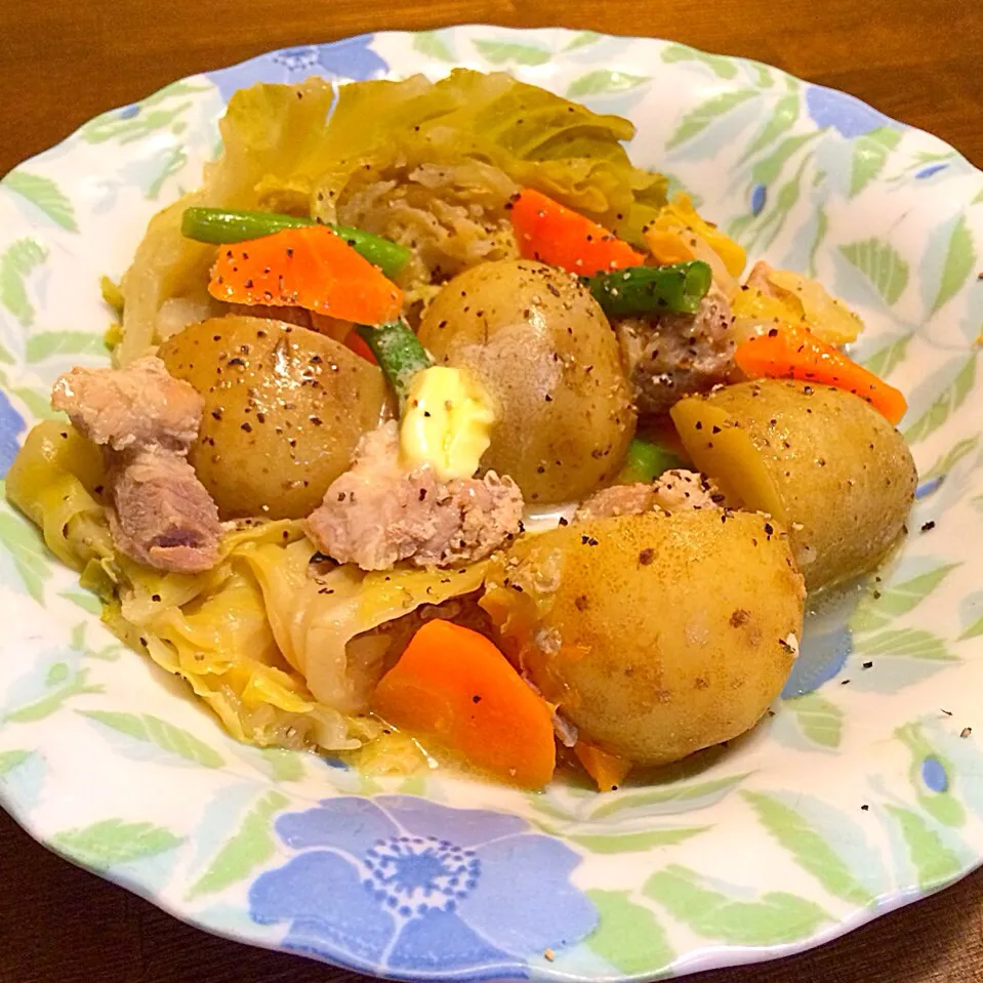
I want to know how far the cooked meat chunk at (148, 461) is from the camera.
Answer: Looks like 11.5 inches.
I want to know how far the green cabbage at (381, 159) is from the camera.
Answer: Looks like 13.8 inches.
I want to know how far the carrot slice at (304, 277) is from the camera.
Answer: Looks like 12.7 inches.
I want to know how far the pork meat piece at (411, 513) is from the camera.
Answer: Looks like 11.8 inches.
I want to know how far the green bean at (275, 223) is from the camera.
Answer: Looks like 13.1 inches.
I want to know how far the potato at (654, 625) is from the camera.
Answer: Looks like 10.8 inches.
